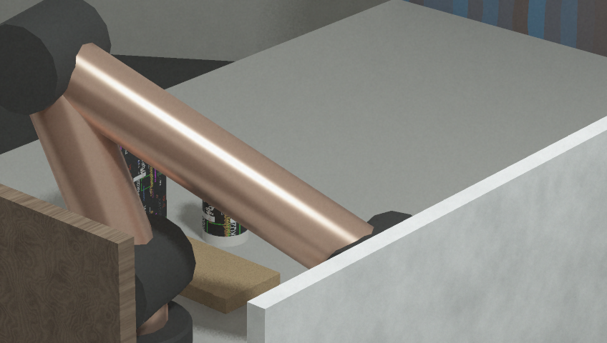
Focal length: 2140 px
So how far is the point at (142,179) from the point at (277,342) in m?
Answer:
1.0
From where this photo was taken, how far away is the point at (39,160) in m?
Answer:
3.1
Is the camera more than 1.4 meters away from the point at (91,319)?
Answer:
Yep
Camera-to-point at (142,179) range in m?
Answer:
2.8
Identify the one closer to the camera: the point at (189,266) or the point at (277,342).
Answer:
point at (277,342)
